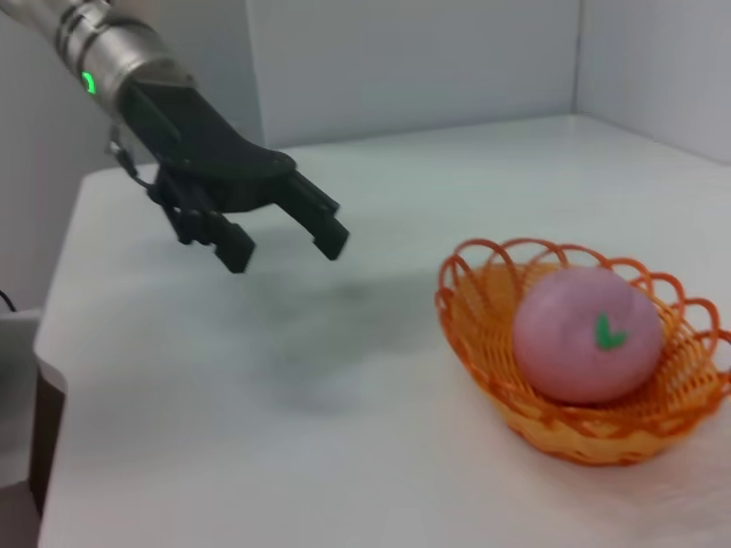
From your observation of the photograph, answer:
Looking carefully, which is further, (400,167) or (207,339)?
(400,167)

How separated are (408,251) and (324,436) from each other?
0.224 meters

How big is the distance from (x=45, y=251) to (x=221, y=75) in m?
0.413

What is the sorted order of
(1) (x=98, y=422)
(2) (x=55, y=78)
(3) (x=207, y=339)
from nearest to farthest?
(1) (x=98, y=422)
(3) (x=207, y=339)
(2) (x=55, y=78)

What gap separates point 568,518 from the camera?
0.270 m

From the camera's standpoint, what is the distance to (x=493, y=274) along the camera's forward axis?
1.312 ft

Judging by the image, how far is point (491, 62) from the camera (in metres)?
0.857

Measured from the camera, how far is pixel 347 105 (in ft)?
2.753

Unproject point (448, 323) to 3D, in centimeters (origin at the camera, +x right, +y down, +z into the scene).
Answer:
(3.5, 2.2, 32.0)

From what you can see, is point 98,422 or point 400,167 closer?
point 98,422

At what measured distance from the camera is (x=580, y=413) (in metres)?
0.256

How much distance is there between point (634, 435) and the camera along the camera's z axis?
0.255 meters

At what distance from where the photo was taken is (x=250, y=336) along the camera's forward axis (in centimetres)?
41.4

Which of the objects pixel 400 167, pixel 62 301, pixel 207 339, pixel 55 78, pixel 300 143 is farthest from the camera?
pixel 55 78

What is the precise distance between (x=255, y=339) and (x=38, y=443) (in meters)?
0.434

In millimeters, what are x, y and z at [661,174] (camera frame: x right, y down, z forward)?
(272, -96, 657)

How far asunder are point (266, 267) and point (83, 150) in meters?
0.706

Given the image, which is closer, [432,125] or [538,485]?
[538,485]

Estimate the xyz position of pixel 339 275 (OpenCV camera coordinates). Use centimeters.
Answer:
(-2.3, 0.0, 48.7)

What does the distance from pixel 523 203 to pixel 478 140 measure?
0.752 ft

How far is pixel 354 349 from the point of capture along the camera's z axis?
0.394m

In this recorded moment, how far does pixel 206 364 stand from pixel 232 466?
92mm

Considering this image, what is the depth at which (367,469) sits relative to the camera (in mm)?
301
